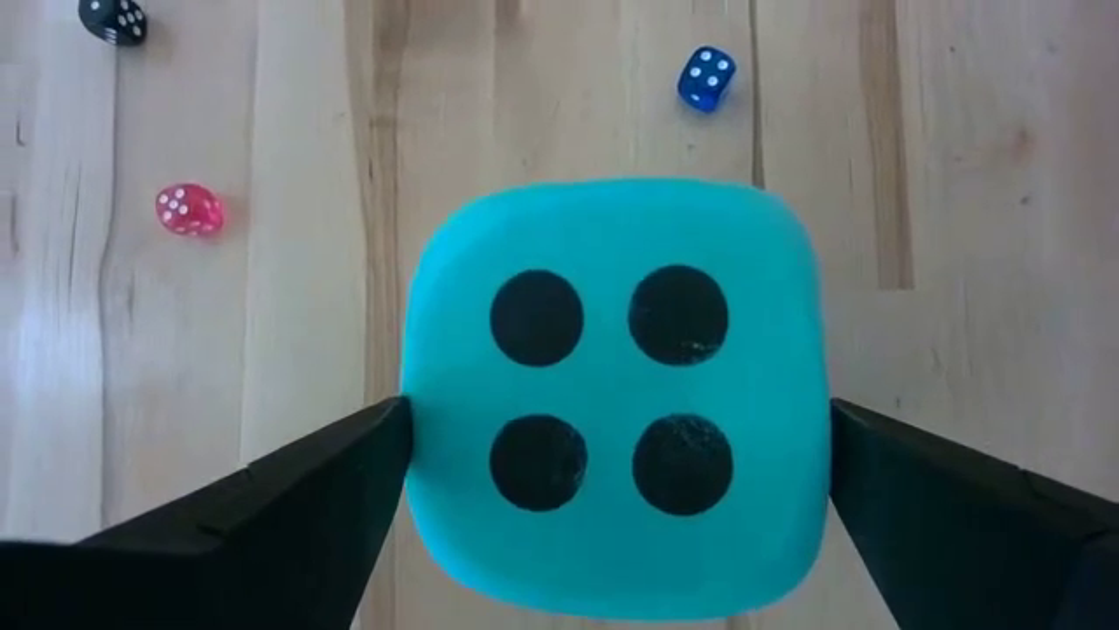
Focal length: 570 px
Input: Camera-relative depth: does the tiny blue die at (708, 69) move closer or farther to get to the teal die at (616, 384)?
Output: Closer
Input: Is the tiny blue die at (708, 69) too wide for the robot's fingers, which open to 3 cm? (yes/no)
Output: No
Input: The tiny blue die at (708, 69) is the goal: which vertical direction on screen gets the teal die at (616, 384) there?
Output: Up
